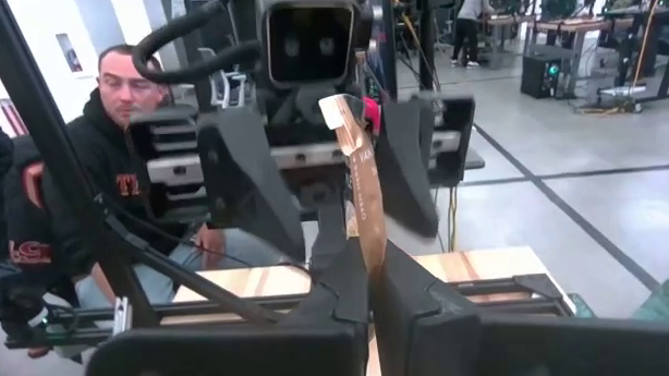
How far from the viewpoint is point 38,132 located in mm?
460

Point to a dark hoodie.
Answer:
(106, 180)

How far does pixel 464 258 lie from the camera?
0.74m

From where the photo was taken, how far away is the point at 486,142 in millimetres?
3498

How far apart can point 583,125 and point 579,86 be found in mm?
1050

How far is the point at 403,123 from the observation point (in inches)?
6.86

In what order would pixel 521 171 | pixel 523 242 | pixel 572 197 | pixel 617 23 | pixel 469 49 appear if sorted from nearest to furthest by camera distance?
pixel 523 242 < pixel 572 197 < pixel 521 171 < pixel 617 23 < pixel 469 49

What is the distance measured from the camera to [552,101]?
431.7 centimetres

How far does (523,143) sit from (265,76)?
366.4 centimetres

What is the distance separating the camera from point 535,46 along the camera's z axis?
4450mm

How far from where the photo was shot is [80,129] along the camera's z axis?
1044mm

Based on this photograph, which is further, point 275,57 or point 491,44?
point 491,44

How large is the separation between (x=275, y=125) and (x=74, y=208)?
47.9 centimetres

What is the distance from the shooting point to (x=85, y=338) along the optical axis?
0.64 meters

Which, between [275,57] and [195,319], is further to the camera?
[195,319]

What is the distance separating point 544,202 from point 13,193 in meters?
2.82

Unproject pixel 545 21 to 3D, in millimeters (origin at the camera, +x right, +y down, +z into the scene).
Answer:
(2571, -2031, 4314)

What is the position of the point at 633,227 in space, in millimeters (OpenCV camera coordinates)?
(1793, 236, 2107)
